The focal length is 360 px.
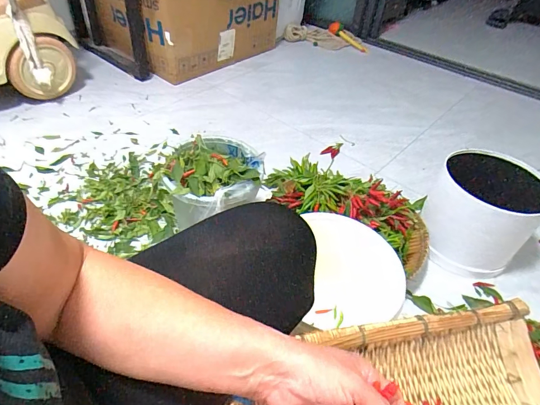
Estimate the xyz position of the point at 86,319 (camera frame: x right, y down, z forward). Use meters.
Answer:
(-0.164, 0.104, 0.320)

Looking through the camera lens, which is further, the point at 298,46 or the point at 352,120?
the point at 298,46

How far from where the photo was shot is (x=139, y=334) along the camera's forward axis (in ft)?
1.066

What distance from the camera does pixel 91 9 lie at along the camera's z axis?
156.6cm

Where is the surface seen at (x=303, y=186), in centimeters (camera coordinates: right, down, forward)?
(8.5, -4.2, 95.0)

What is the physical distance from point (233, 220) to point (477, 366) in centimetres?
35.0

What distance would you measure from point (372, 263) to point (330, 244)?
90 millimetres

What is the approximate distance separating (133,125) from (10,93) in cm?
51.0

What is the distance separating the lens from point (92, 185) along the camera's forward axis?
107.3cm

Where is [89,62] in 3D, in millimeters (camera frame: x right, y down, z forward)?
(-955, -735, 1826)

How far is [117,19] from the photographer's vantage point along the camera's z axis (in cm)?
155.9

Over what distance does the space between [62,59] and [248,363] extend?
1469 mm

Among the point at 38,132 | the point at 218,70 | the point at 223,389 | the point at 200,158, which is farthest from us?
the point at 218,70

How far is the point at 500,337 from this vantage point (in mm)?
493

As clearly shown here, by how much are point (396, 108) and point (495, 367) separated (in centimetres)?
141.3

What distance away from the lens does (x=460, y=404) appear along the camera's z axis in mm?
456

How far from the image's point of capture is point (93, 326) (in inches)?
12.63

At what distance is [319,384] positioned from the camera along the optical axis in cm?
31.3

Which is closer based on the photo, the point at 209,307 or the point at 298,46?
the point at 209,307

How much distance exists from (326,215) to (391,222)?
21.6 cm

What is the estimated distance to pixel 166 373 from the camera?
32.9cm

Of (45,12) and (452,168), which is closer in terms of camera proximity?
(452,168)

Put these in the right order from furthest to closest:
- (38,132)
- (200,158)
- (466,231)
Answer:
(38,132)
(466,231)
(200,158)
